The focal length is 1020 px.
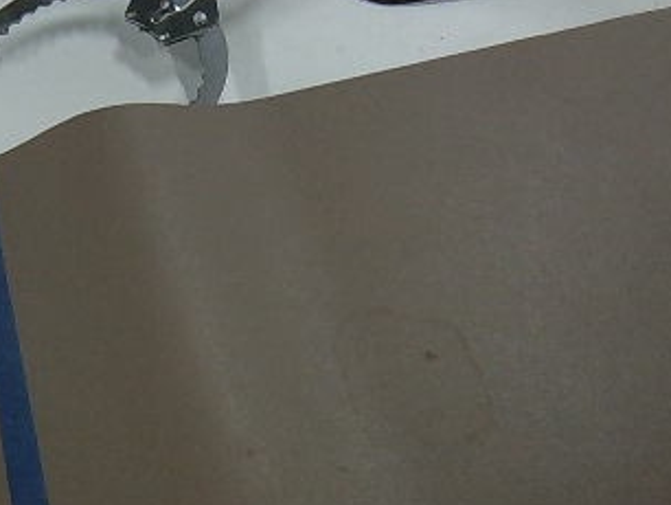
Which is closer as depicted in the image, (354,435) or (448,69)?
(354,435)

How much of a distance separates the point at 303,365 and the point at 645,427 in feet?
0.31

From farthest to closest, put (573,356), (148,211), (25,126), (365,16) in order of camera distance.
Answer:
1. (365,16)
2. (25,126)
3. (148,211)
4. (573,356)

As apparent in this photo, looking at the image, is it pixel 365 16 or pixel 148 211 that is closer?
pixel 148 211

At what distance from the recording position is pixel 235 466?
277 millimetres

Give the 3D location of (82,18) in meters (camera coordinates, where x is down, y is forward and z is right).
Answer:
(-0.128, 0.558, -0.138)

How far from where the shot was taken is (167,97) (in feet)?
1.73

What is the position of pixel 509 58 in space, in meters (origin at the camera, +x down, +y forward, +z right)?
(-0.068, 0.383, 0.061)

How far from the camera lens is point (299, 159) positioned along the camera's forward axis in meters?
0.35

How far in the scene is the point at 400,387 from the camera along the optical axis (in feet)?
0.97

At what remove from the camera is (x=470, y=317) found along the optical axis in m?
0.31

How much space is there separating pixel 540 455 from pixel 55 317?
0.15 metres

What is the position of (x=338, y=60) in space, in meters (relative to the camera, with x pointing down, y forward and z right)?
(-0.101, 0.560, 0.001)

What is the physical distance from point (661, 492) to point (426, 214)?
0.11 metres

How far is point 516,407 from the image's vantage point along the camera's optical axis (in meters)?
0.29

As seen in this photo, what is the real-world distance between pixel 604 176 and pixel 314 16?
0.27m

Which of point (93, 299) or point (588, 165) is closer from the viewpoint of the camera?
point (93, 299)

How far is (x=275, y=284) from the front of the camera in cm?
31.6

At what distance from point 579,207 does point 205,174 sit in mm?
121

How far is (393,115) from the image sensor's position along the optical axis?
0.36 metres

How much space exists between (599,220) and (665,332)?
44mm

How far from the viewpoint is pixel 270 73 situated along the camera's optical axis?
0.55m

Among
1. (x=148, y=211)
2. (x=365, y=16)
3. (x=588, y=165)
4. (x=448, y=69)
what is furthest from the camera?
(x=365, y=16)
